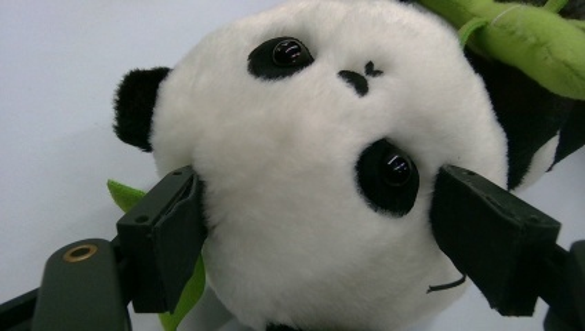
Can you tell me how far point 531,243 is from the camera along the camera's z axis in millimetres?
59

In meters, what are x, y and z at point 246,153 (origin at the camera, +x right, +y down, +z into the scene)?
(-0.014, -0.004, 0.093)

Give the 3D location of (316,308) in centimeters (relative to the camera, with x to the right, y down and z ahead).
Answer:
(0.7, 4.0, 8.4)

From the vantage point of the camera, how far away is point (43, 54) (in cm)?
19.7

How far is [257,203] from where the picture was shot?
9.3cm

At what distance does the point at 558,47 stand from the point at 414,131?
0.175 ft

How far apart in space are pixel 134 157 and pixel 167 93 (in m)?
0.090

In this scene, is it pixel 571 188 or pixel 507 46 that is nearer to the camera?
pixel 507 46

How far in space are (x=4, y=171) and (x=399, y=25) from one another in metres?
0.191

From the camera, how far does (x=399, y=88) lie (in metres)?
0.089

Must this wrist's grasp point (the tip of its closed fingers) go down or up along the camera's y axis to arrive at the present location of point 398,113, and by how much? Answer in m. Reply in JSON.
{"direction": "up", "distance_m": 0.022}

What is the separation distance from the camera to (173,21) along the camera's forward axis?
0.252m

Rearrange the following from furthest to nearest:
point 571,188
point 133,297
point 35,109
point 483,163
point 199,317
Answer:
point 571,188 > point 35,109 > point 199,317 > point 483,163 > point 133,297

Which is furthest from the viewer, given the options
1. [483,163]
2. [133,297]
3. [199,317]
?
[199,317]

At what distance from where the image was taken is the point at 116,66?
207mm

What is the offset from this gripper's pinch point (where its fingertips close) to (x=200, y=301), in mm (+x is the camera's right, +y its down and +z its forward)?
(-51, 54, 21)

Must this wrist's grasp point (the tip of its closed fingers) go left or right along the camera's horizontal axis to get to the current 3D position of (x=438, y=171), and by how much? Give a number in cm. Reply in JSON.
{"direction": "right", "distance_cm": 3.3}

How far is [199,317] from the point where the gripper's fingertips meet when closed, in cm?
8.0

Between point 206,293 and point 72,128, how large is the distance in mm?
123

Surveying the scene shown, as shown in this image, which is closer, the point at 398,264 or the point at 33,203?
the point at 398,264

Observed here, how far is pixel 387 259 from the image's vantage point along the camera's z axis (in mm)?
84

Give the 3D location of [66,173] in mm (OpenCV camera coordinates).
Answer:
(-118, 4, 155)

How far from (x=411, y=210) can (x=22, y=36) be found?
0.265 m

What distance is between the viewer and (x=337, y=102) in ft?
0.302

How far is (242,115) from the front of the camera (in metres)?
0.094

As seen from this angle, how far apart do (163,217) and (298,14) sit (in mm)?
74

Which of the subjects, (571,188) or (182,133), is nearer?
(182,133)
